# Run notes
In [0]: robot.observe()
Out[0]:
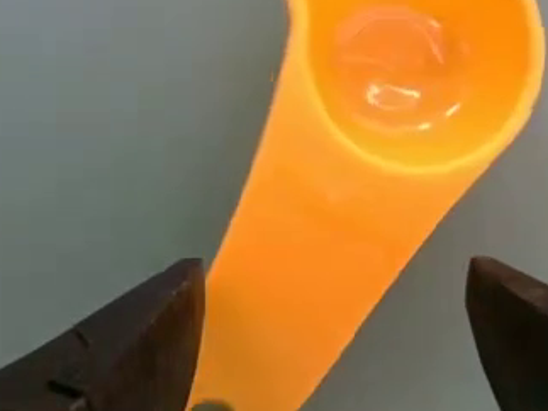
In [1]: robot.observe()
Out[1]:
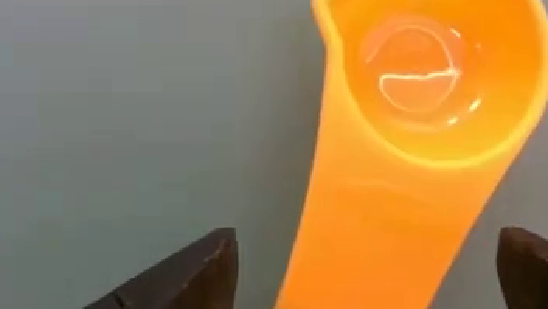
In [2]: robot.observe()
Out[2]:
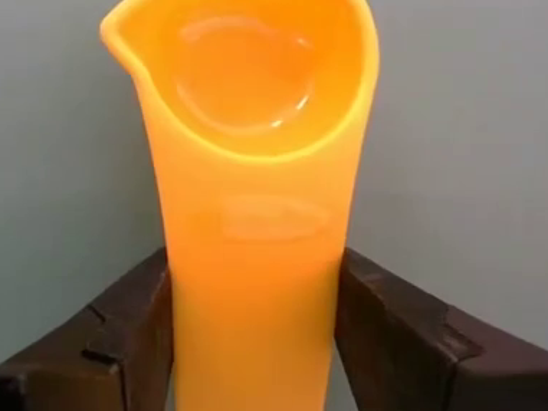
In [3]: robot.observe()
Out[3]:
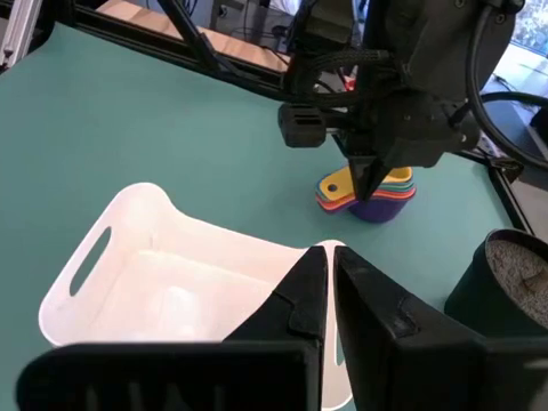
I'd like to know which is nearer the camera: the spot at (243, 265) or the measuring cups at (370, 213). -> the spot at (243, 265)
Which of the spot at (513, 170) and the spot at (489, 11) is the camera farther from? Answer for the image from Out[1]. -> the spot at (513, 170)
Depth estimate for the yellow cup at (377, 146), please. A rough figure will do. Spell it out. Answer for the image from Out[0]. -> ninety-nine millimetres
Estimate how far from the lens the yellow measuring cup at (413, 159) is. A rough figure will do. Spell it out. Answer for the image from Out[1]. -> ninety-one millimetres
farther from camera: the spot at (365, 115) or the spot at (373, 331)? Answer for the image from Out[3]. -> the spot at (365, 115)
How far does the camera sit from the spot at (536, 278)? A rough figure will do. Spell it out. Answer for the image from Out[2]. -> one hundred thirty-seven millimetres
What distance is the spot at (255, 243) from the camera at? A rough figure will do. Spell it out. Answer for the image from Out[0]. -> one hundred four millimetres
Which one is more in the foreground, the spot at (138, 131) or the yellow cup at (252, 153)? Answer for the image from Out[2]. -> the yellow cup at (252, 153)
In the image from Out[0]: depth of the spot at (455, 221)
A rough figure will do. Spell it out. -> one hundred thirty-five millimetres
